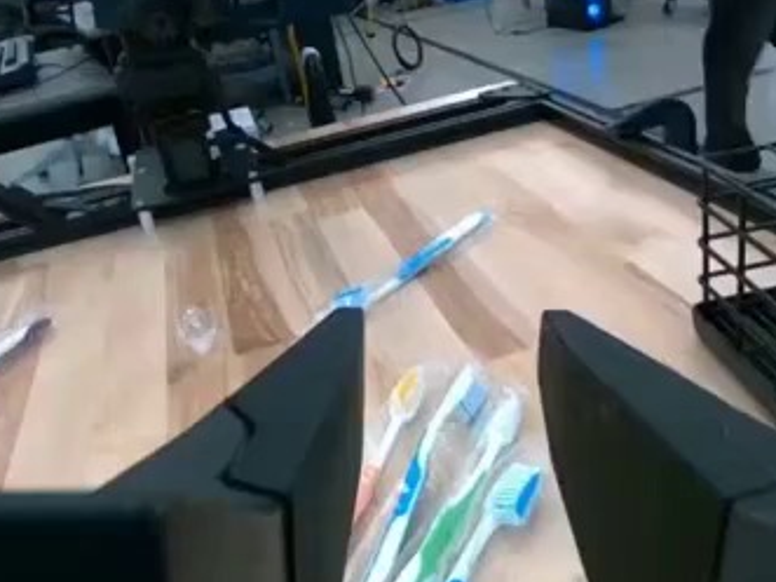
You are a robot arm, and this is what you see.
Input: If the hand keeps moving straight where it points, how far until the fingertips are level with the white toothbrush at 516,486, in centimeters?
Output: 16.8 cm
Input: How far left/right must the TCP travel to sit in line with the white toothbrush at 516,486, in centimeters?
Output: right 4.7 cm
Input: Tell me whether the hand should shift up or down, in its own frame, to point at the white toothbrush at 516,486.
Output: down
